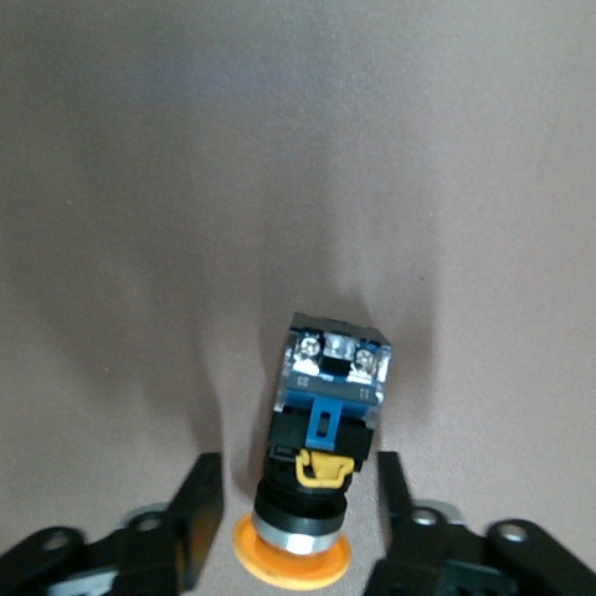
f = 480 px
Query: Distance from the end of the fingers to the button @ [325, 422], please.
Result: approximately 40 millimeters
